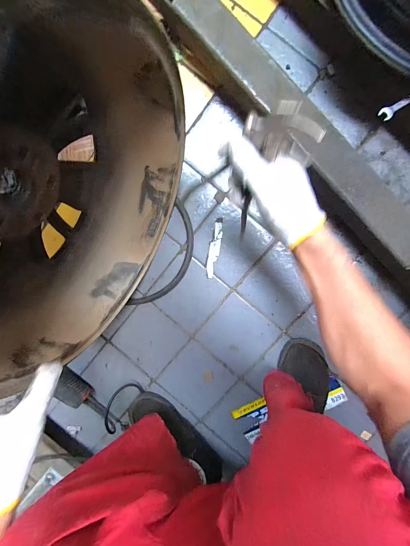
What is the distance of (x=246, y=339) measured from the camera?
553 mm

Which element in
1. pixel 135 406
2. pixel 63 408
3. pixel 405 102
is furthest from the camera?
pixel 63 408

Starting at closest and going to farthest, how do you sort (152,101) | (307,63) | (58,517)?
(58,517), (152,101), (307,63)

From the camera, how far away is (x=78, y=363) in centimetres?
59.5

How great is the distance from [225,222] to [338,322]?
1.038 ft

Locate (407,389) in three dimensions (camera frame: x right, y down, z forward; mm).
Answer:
(228, 131, 268)

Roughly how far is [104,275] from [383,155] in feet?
2.030

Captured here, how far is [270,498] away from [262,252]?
1.387 ft

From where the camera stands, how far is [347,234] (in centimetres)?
49.8

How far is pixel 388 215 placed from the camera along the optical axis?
0.407 meters

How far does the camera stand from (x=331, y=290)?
29.6cm

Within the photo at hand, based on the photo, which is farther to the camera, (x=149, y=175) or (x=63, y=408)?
(x=63, y=408)

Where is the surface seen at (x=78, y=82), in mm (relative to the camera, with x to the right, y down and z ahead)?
(-187, -282, 353)

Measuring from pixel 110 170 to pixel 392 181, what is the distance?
57.5cm

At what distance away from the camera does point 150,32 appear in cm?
24.0

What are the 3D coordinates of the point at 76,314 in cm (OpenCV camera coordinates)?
(-24.1, 7.7, 44.7)

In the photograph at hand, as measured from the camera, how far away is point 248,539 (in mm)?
165

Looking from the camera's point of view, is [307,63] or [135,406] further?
[135,406]

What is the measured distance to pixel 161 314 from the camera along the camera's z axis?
576 mm

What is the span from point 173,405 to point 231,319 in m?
0.256

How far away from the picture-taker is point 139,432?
428mm

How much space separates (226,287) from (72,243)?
353 millimetres

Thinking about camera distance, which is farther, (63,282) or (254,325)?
(254,325)
